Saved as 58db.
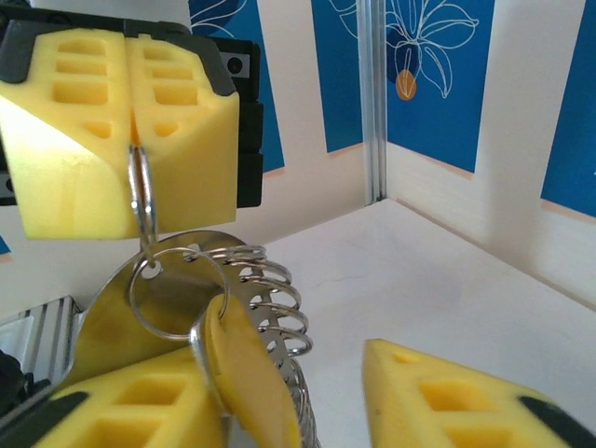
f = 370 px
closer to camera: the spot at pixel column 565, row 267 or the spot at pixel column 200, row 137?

The spot at pixel column 200, row 137

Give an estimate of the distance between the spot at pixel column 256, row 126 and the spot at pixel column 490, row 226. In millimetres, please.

Roughly 628 millimeters

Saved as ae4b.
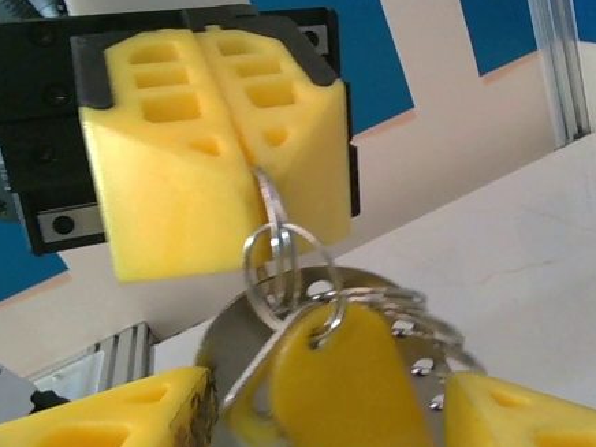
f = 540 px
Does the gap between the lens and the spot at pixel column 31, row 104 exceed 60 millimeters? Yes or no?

Yes

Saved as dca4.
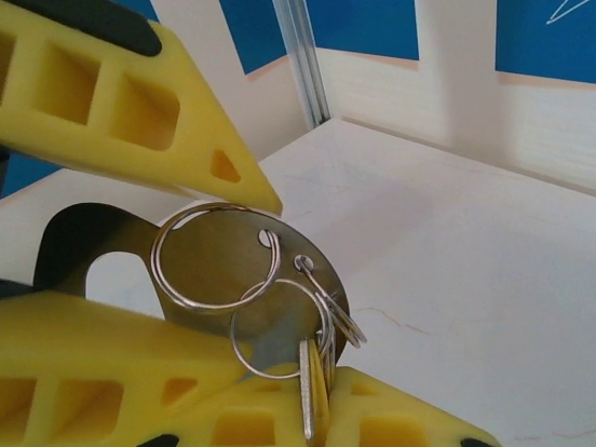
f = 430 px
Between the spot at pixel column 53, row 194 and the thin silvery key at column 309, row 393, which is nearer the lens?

The thin silvery key at column 309, row 393

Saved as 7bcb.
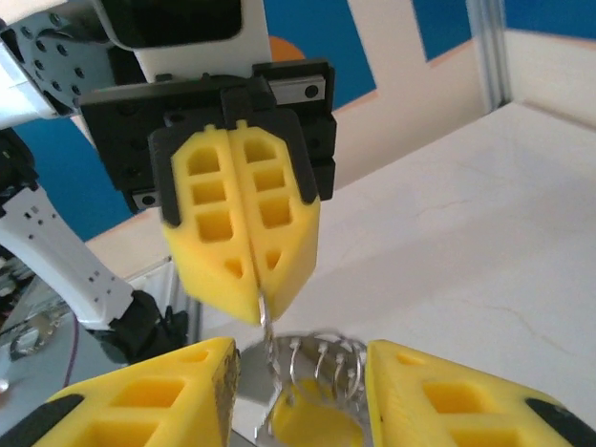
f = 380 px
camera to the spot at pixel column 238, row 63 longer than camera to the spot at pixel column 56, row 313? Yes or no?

No

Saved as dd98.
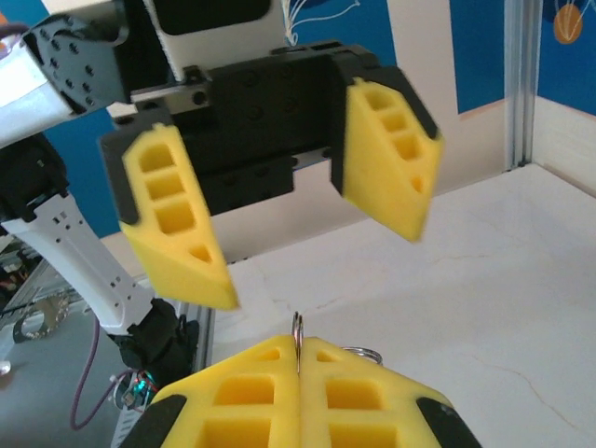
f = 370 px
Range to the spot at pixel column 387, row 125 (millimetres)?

Roughly 138 millimeters

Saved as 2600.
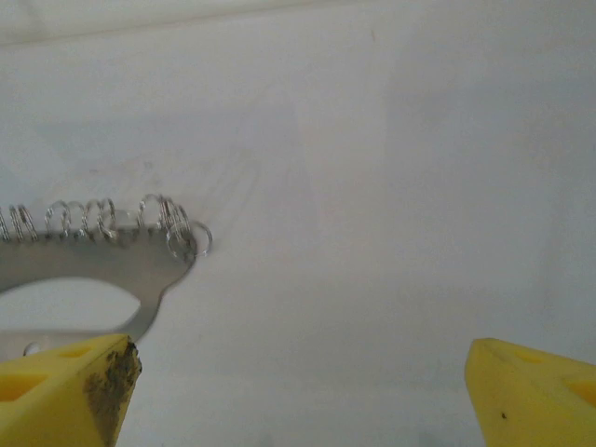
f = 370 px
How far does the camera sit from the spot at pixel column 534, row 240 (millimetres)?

Roughly 176 millimeters

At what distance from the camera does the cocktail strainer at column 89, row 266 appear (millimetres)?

Roughly 211 millimeters

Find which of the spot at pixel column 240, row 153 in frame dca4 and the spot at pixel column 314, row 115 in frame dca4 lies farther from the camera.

The spot at pixel column 314, row 115 in frame dca4

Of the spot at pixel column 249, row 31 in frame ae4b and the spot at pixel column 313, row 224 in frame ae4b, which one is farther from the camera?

The spot at pixel column 249, row 31 in frame ae4b

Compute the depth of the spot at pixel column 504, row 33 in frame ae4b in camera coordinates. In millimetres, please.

Roughly 748 millimeters

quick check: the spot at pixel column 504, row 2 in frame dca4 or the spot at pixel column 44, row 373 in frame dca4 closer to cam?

The spot at pixel column 44, row 373 in frame dca4

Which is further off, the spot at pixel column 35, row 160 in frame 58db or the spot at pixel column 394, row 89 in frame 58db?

The spot at pixel column 394, row 89 in frame 58db

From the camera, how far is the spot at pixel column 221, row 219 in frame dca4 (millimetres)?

Roughly 95 millimeters

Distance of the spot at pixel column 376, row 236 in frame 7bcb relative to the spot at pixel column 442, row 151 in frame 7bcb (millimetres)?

Roughly 240 millimeters

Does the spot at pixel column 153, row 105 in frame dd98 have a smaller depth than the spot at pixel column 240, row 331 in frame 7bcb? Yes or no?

Yes

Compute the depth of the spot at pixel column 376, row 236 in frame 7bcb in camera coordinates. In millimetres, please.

Roughly 614 millimeters

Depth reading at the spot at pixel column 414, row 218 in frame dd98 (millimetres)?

Roughly 127 millimeters

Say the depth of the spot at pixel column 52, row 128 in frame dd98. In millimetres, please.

Roughly 669 millimeters

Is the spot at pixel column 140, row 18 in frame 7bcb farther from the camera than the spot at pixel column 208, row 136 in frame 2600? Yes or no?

No

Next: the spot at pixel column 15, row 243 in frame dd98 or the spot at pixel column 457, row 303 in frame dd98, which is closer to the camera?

The spot at pixel column 457, row 303 in frame dd98

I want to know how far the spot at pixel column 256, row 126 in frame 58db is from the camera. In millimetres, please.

Roughly 151 millimeters

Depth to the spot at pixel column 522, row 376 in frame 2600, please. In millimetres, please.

Roughly 72 millimeters

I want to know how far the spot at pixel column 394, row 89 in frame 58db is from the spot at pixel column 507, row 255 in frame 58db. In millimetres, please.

Roughly 398 millimeters

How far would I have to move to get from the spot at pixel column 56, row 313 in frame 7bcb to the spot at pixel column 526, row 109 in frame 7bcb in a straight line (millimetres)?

Roughly 1093 millimeters

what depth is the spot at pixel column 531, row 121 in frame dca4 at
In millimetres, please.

Roughly 530 millimeters

